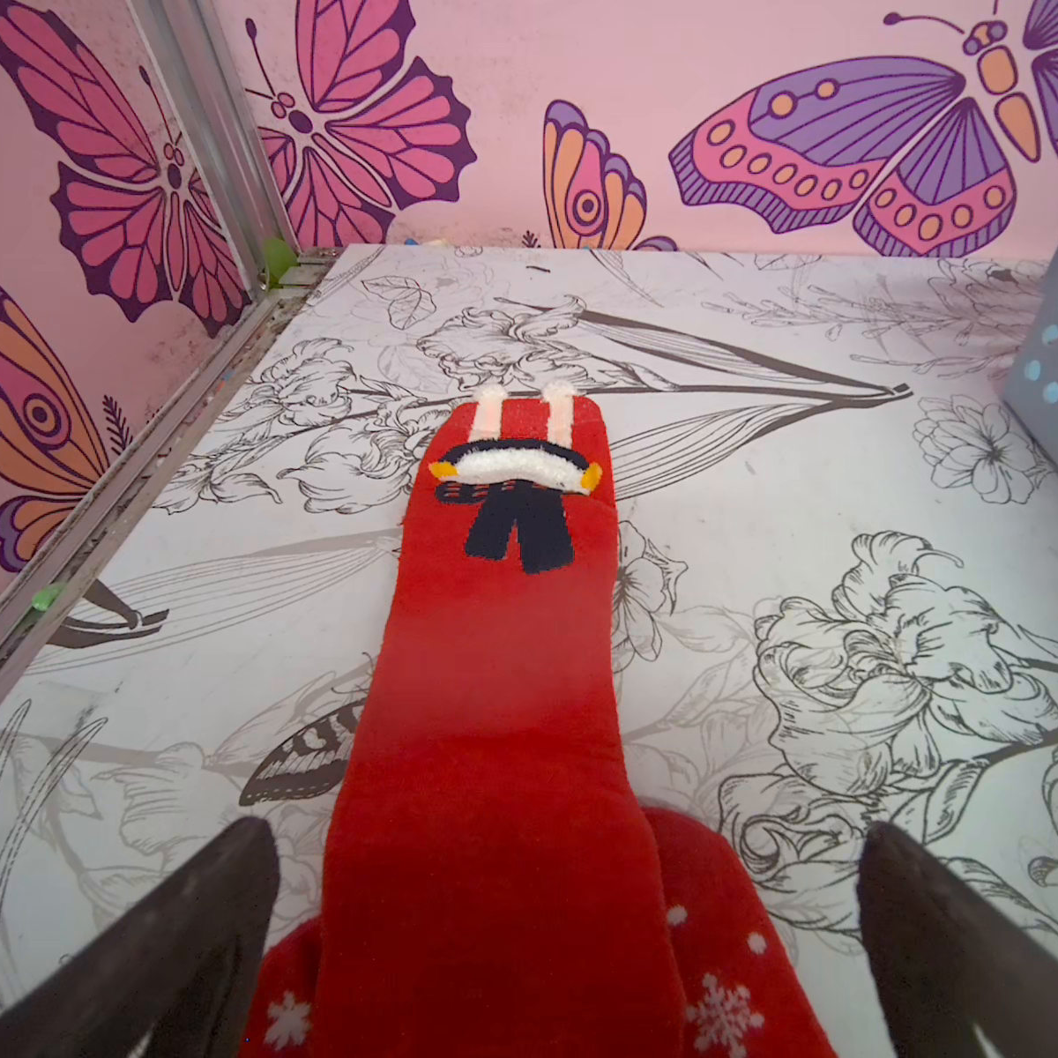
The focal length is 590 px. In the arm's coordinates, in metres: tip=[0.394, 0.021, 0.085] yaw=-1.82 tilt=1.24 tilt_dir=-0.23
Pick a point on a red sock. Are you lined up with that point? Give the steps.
Red sock: at (481, 642)
Going straight down, the gripper lands at: (576, 938)
Offset right in the image ≈ -0.029 m
Offset up in the image ≈ 0.074 m
Image right, in the arm's axes = (cos(yaw), sin(yaw)) = (cos(-1.82), sin(-1.82)) = (-0.247, -0.969)
Image up, in the arm's axes = (-sin(yaw), cos(yaw)) = (0.969, -0.247)
Move = offset right × image right + offset up × image up = -0.029 × (-0.247, -0.969) + 0.074 × (0.969, -0.247) = (0.079, 0.010) m
Goal = tip + move = (0.394, 0.021) + (0.079, 0.010) = (0.473, 0.031) m
Length of the move = √(0.079² + 0.010²) = 0.080 m
Lined up (within 0.02 m)? 0.080 ≥ 0.02, so no
